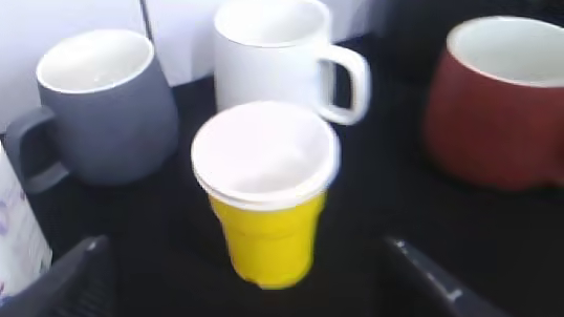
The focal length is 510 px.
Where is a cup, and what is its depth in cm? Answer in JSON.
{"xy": [276, 53], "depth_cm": 33.3}
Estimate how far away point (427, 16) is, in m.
0.399
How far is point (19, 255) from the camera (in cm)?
25.8
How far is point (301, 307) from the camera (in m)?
0.265
